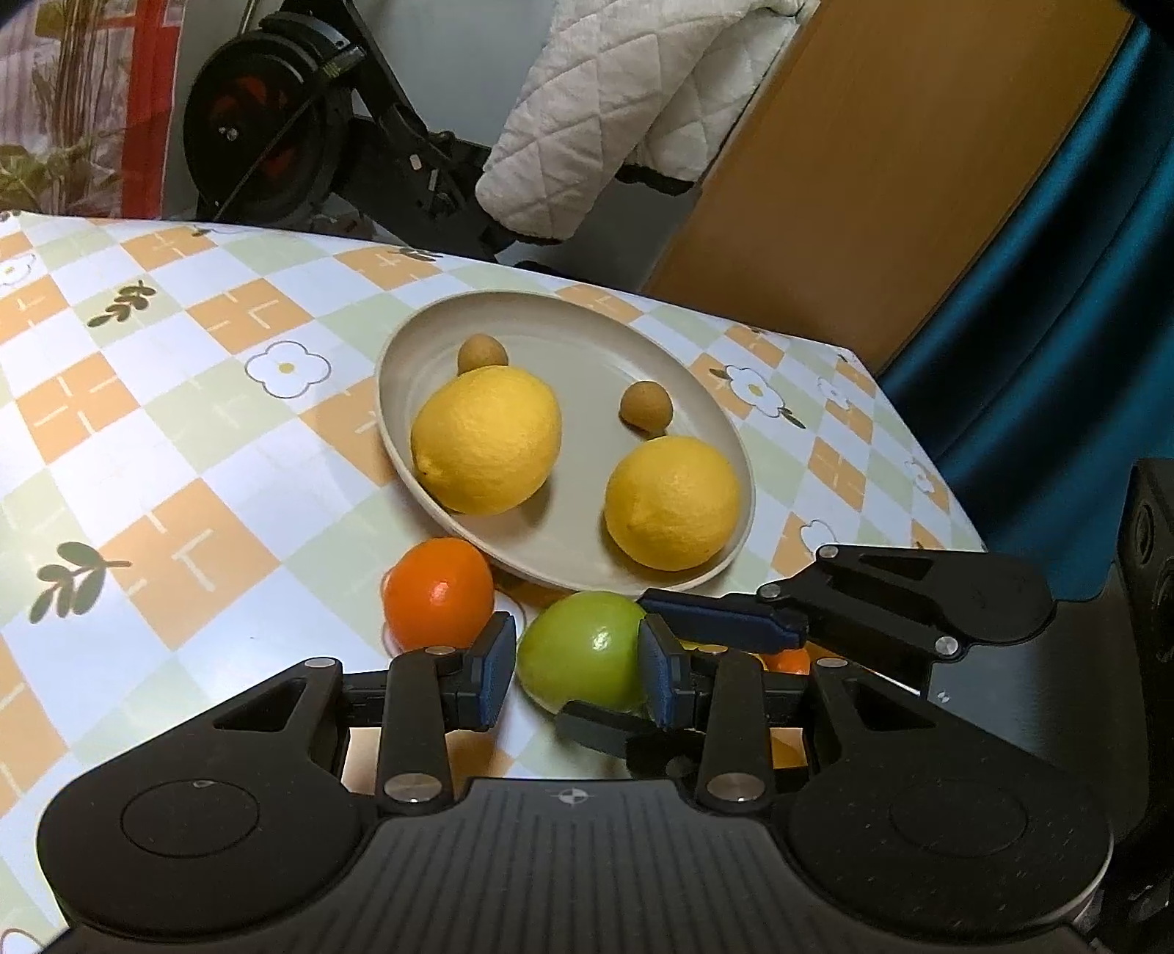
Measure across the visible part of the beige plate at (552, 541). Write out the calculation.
Actual size ~ 18.9 cm
Edges: (391, 336), (735, 554)
Size in pixels = sqrt((735 - 391)**2 + (554 - 336)**2) = 407 px
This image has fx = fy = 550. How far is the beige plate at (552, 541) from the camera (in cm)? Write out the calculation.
Depth = focal length * actual size / size in pixels = 550 * 18.9 / 407 = 25.5 cm
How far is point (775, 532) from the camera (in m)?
0.31
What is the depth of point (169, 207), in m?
0.90
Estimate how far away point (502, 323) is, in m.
0.30
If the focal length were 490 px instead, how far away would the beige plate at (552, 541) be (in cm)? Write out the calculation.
Depth = focal length * actual size / size in pixels = 490 * 18.9 / 407 = 22.8 cm
